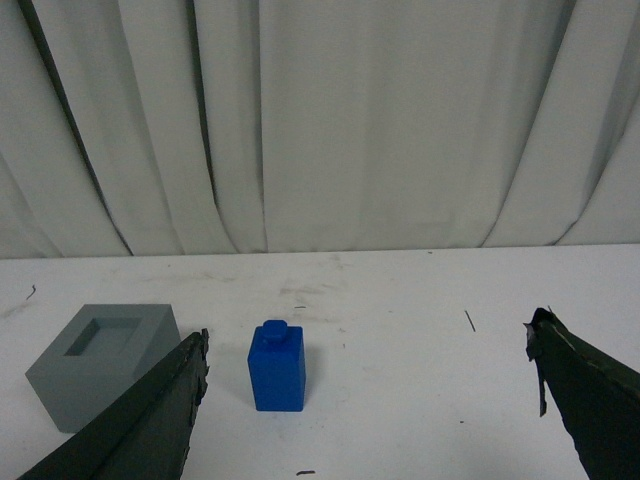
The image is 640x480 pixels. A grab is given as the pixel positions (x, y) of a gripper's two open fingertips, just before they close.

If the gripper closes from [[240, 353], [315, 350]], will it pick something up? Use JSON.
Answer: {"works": true}

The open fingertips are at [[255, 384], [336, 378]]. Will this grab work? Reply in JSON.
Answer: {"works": false, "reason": "misses"}

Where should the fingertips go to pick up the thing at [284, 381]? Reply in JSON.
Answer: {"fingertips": [[241, 353], [314, 352]]}

